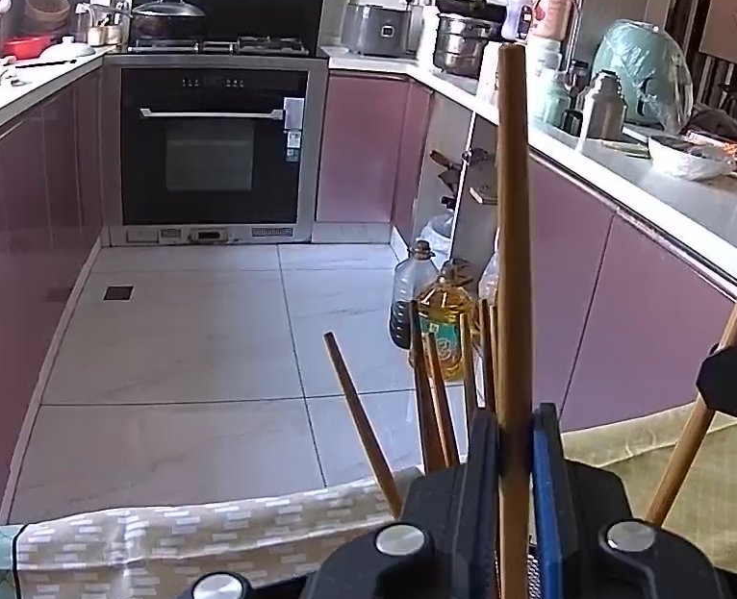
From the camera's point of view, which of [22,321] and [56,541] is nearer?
[56,541]

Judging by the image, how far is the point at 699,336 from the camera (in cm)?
77.1

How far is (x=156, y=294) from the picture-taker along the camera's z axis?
1951mm

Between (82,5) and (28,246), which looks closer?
(28,246)

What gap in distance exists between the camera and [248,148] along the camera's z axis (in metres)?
2.163

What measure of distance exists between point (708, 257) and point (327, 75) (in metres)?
1.678

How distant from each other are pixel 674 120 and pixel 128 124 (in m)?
1.837

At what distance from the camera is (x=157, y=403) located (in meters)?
1.487

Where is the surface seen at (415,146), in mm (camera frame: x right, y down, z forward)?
(162, -564, 2146)

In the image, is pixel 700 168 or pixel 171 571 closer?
pixel 171 571

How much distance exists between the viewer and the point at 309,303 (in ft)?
6.604

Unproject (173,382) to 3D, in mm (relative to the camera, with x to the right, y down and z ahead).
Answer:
(-546, 226, 1573)

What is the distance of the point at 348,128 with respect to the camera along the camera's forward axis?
7.227 feet

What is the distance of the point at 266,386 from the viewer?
5.258ft

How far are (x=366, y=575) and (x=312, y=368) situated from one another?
1631mm

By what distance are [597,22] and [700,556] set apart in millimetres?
1808

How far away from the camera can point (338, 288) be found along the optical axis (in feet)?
6.936

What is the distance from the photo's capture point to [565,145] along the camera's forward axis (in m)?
1.091

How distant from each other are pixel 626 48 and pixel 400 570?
5.422 feet

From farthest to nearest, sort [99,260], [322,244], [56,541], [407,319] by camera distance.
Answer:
[322,244] > [99,260] > [407,319] > [56,541]

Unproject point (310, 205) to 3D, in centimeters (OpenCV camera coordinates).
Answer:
(-23.7, -36.7, 233.2)

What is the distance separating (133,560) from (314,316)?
5.343 ft

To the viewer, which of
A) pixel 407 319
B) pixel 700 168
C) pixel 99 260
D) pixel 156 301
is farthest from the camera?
pixel 99 260
